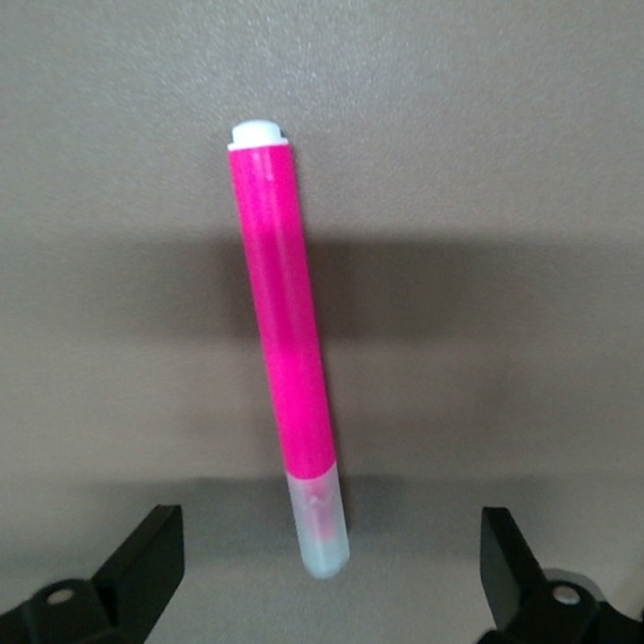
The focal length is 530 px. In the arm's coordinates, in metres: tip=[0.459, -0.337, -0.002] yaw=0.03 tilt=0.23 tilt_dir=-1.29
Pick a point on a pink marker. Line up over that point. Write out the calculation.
Pink marker: pixel (287, 358)
Going straight down, the gripper lands at: (332, 521)
Offset right in the image ≈ -0.010 m
Offset up in the image ≈ 0.056 m
Image right, in the arm's axes = (cos(yaw), sin(yaw)) = (cos(0.03), sin(0.03)) = (1.000, 0.030)
Image up, in the arm's axes = (-sin(yaw), cos(yaw)) = (-0.030, 1.000)
Move = offset right * image right + offset up * image up = -0.010 * (1.000, 0.030) + 0.056 * (-0.030, 1.000) = (-0.012, 0.056) m
New position = tip + move = (0.459, -0.337) + (-0.012, 0.056) = (0.447, -0.281) m
Length of the move = sqrt((-0.012)^2 + 0.056^2) = 0.057 m
Lined up to begin with (within 0.02 m)? 0.057 >= 0.02, so no
